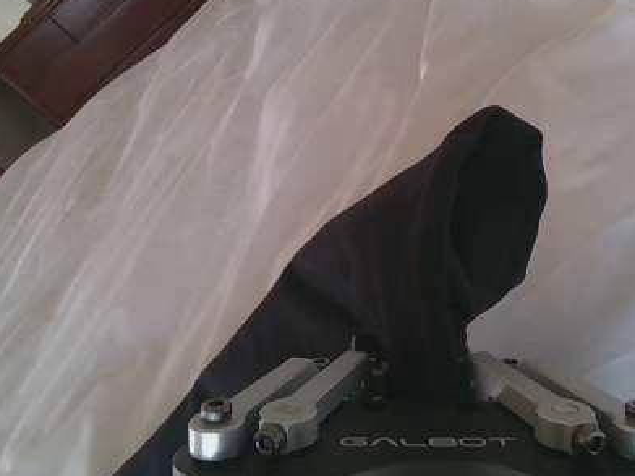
Query: Which is the closer of the two, point (x=593, y=369) or point (x=191, y=110)?
Result: point (x=593, y=369)
Query: Given point (x=319, y=157) and point (x=12, y=183), return the one closer to the camera.
Result: point (x=319, y=157)
Query: Please report the distance between the lens and point (x=439, y=104). Answer in millimetres.
Result: 436 mm
